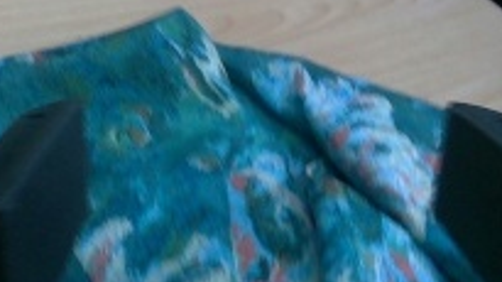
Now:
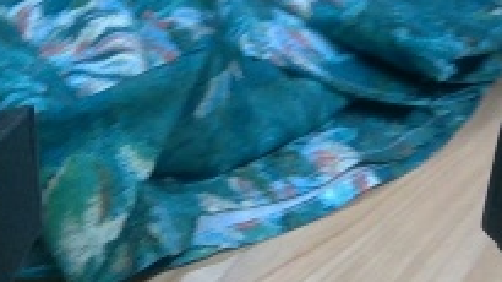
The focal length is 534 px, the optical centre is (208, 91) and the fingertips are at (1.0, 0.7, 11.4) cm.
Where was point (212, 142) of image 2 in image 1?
out of view
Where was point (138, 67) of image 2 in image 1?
out of view
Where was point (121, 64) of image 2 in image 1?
out of view
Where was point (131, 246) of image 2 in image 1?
out of view
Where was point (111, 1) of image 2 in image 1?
[212, 246]
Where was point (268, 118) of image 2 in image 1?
out of view
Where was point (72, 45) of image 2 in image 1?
out of view
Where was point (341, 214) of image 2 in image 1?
out of view
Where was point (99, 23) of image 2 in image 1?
out of view
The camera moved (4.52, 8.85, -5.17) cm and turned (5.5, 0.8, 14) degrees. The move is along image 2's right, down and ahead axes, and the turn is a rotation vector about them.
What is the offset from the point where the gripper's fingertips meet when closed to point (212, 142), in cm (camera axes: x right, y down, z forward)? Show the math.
Match in image 1: out of view, so can't triangulate
Depth by eye ≈ 18.5 cm
Right of the camera = (x - centre x) * depth / focal length = (212 - 208) * 18.5 / 534 = 0.1 cm
Down from the camera = (y - centre y) * depth / focal length = (142 - 91) * 18.5 / 534 = 1.8 cm
From the fingertips = (right, down, depth) - fingertips = (0.1, 1.8, 18.5) - (1.0, 0.7, 11.4) = (-0.9, 1.1, 7.1) cm
Between the fingers? no
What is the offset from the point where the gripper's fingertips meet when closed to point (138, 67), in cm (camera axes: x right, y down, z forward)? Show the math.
Match in image 1: out of view, so can't triangulate
Depth by eye ≈ 17.4 cm
Right of the camera = (x - centre x) * depth / focal length = (138 - 208) * 17.4 / 534 = -2.3 cm
Down from the camera = (y - centre y) * depth / focal length = (67 - 91) * 17.4 / 534 = -0.8 cm
From the fingertips = (right, down, depth) - fingertips = (-2.3, -0.8, 17.4) - (1.0, 0.7, 11.4) = (-3.3, -1.5, 6.0) cm
Between the fingers? no
